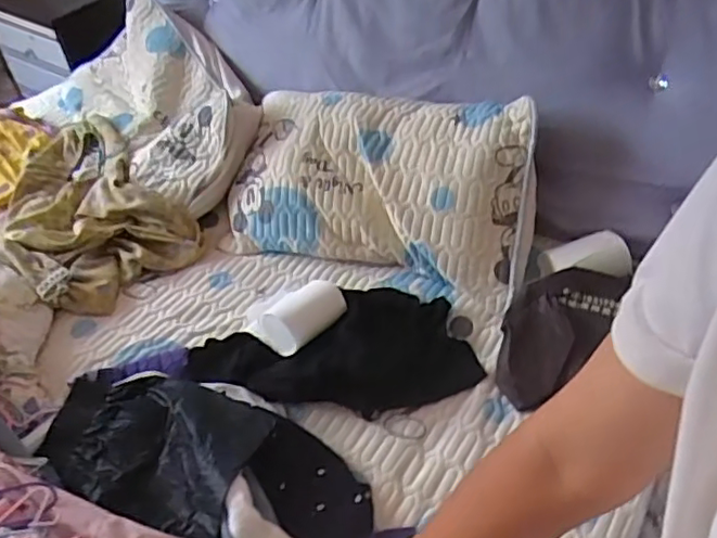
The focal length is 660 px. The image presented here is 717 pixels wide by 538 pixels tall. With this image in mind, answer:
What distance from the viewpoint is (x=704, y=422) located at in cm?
27.4

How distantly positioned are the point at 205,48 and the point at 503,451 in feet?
4.725

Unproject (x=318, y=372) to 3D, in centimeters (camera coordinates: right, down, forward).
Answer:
(-6.2, 16.3, 104.1)

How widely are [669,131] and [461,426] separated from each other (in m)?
0.629

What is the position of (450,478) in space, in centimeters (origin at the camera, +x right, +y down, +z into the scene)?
(14.1, 32.0, 99.7)

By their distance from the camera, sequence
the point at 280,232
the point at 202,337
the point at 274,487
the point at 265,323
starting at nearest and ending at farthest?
the point at 274,487, the point at 265,323, the point at 202,337, the point at 280,232

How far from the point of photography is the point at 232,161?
137.6 cm

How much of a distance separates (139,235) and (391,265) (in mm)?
509

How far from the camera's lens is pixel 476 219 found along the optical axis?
1180mm

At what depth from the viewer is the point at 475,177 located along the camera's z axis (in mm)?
1171

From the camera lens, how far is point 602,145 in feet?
3.873

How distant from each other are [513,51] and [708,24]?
0.335 m

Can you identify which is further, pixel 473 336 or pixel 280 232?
pixel 280 232

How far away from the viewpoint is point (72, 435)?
1.036 metres

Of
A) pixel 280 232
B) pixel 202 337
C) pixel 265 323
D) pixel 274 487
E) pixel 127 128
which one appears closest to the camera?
pixel 274 487

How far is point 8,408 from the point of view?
1094 mm

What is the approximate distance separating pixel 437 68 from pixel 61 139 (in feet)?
2.946

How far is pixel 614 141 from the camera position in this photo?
1.174 meters

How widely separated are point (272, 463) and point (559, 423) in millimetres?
676

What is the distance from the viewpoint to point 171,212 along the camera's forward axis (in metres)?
1.351

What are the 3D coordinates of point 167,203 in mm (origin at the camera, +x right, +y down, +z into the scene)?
(-386, -133, 1359)

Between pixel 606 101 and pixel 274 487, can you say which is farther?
pixel 606 101

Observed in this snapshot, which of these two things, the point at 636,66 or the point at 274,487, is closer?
the point at 274,487
